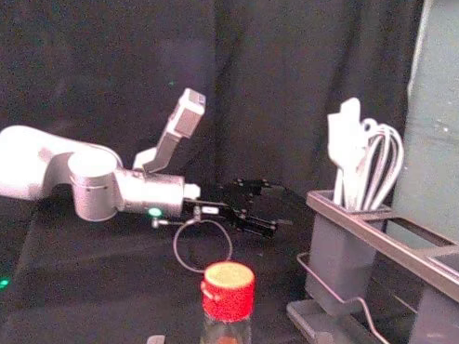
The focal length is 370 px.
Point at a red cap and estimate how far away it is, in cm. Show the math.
Position in the image: (229, 282)
Endpoints: (227, 261), (227, 321)
Apparent size = 321 - 261 = 60 px
Real size: about 3.5 cm
Distance = focal length * real size / apparent size = 370 * 3.5 / 60 = 21.6 cm
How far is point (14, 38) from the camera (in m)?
0.73
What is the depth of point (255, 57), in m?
0.87
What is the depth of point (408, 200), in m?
0.95
